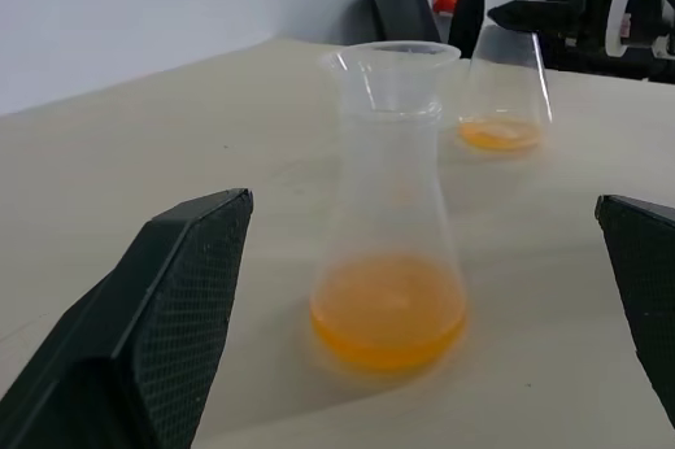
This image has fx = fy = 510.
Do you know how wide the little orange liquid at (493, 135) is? The real width of the little orange liquid at (493, 135) is roughly 3.1 cm.
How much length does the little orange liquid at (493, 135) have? The estimate for the length of the little orange liquid at (493, 135) is 8.0 cm.
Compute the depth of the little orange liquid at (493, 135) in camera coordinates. The estimated depth of the little orange liquid at (493, 135) from the camera is 47.6 cm.
